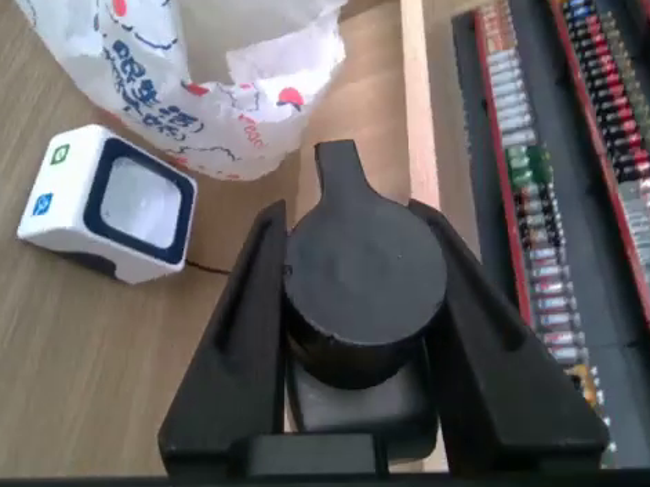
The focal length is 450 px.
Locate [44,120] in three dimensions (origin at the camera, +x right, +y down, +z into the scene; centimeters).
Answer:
(-22.8, -10.0, 35.4)

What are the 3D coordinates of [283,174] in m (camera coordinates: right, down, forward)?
(-0.066, -0.110, 0.713)

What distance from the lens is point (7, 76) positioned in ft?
1.09

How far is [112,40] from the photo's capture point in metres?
0.33

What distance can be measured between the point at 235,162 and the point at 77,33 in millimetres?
163

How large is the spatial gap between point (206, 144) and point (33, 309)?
187 mm

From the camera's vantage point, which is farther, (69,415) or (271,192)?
(271,192)

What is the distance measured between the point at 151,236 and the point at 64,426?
15.7 centimetres

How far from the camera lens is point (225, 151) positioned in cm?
40.2

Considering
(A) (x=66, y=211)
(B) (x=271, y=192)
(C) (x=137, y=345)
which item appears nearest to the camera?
(A) (x=66, y=211)

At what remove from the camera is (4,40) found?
333 millimetres

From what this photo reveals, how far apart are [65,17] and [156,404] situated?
0.34 metres

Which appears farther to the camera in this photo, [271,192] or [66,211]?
[271,192]

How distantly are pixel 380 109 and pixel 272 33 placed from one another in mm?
257

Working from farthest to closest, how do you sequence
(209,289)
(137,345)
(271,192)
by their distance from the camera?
(271,192), (209,289), (137,345)

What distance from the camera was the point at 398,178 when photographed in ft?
2.14

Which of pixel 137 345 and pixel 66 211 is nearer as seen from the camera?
pixel 66 211

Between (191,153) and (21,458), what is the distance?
265mm

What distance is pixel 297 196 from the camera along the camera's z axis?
727 millimetres

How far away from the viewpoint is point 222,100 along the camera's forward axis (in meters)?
0.37

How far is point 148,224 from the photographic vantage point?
1.166 feet

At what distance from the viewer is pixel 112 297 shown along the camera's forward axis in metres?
0.39

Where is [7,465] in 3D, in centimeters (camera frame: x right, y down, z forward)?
(-21.2, 14.9, 28.9)
